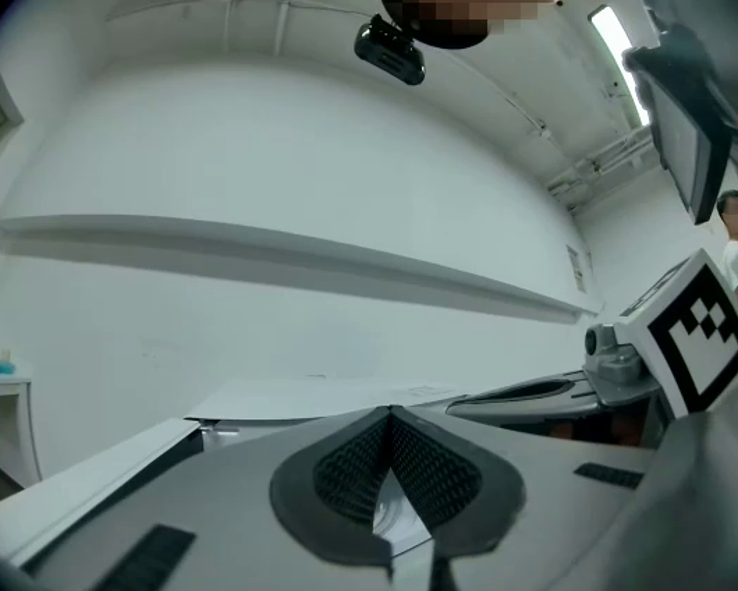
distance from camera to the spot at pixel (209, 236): 672 millimetres
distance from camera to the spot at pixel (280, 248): 785 millimetres
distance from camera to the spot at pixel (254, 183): 681 millimetres
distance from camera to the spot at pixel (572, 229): 1923 millimetres
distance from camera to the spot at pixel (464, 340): 997 millimetres
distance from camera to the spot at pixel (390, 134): 1024 millimetres
